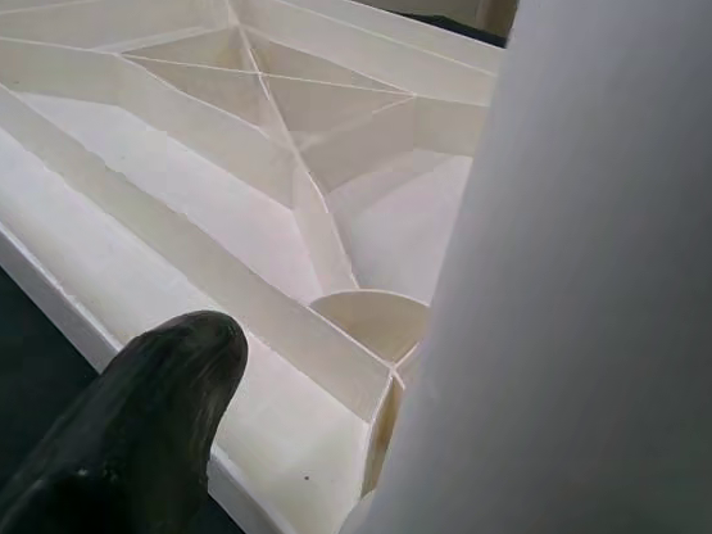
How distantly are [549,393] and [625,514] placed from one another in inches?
0.81

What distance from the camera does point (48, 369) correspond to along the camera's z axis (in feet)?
0.527

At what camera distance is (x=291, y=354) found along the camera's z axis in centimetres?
14.3

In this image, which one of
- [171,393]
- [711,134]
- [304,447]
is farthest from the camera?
[304,447]

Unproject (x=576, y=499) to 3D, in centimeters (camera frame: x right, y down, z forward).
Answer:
(2.8, 3.0, 6.6)

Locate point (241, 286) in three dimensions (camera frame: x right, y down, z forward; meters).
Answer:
(-0.034, 0.006, 0.154)

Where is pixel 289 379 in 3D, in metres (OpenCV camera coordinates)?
(-0.018, 0.030, 0.139)

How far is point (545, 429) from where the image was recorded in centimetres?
6.2

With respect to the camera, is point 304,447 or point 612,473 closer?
point 612,473

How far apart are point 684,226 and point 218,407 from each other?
68 mm

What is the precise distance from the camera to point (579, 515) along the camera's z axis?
67mm

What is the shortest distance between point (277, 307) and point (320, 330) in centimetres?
1.5

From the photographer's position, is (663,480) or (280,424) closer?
(663,480)

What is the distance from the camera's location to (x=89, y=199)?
19.5 centimetres

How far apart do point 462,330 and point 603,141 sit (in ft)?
0.087

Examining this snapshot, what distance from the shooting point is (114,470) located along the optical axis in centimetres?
5.7

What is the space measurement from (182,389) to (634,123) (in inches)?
2.44

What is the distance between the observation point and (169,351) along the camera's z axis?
74 mm

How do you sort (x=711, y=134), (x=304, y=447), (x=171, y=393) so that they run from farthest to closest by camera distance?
(x=304, y=447) → (x=171, y=393) → (x=711, y=134)

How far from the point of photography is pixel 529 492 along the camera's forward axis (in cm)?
6.7

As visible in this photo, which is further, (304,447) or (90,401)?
(304,447)

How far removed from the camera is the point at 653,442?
60 mm
